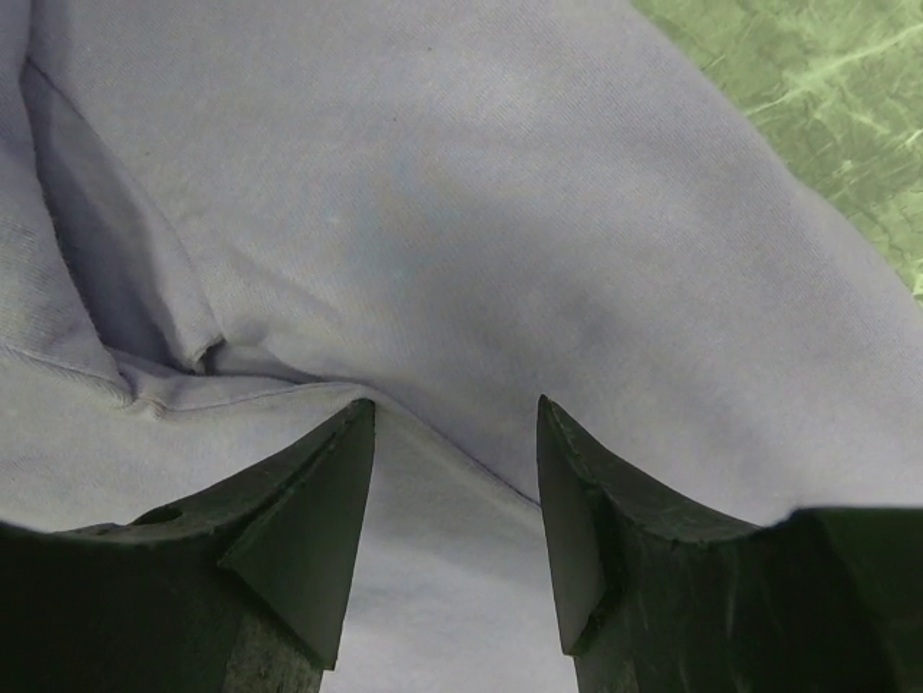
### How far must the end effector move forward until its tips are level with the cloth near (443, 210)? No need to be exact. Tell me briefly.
About 0.03 m, forward only.

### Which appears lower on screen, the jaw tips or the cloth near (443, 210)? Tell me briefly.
The jaw tips are lower in the photo.

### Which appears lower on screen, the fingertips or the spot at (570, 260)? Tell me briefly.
The fingertips are lower in the image.

